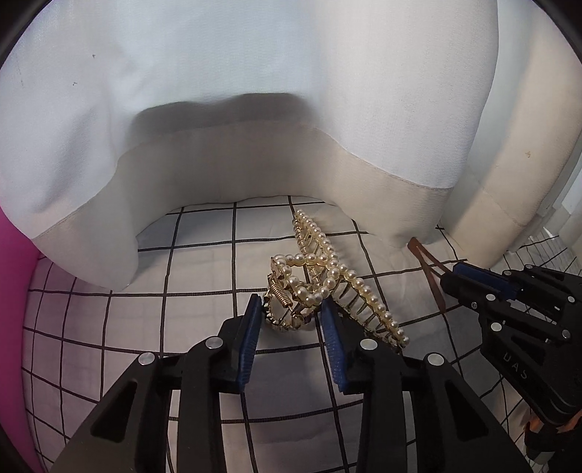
I need to know which is nearer the camera, the white curtain @ column 254, row 70 or the thin brown hair clip @ column 431, row 282.
(A) the thin brown hair clip (B) the white curtain
Answer: (B) the white curtain
Need the farther of point column 439, row 129 and the grid-print sheet @ column 199, row 262 from the camera.
(A) point column 439, row 129 (B) the grid-print sheet @ column 199, row 262
Answer: (B) the grid-print sheet @ column 199, row 262
Let me know whether point column 312, row 76 is farther from the camera than 7 centimetres.
(A) No (B) Yes
Answer: (B) Yes
